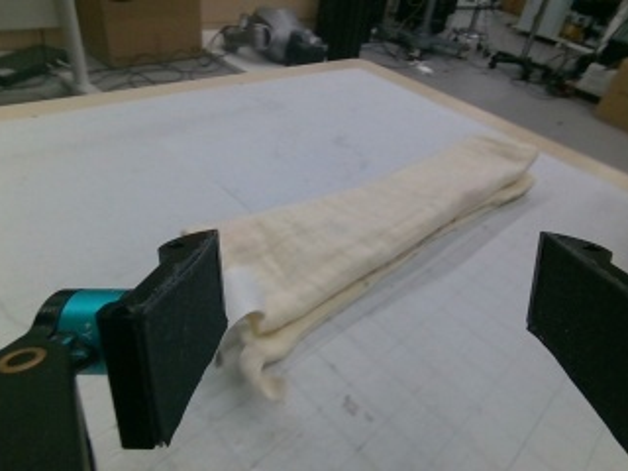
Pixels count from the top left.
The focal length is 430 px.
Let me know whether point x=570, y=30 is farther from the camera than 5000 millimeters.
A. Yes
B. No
B.
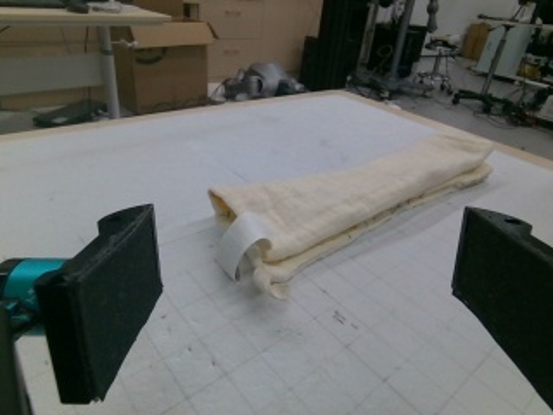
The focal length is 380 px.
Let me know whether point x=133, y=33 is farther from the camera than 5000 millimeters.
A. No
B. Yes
A.
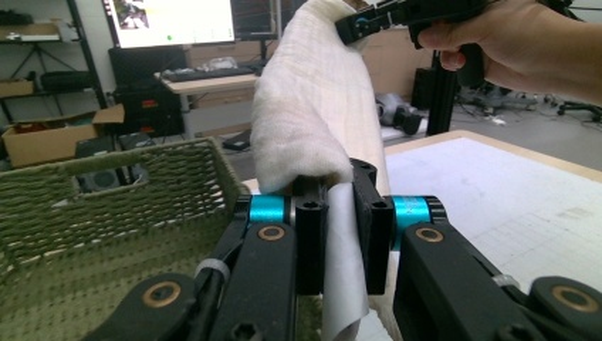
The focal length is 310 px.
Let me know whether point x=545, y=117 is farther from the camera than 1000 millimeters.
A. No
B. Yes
B.
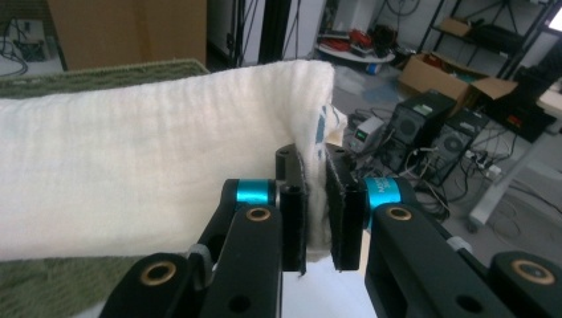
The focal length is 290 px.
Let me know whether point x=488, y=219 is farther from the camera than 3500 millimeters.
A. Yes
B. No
B.
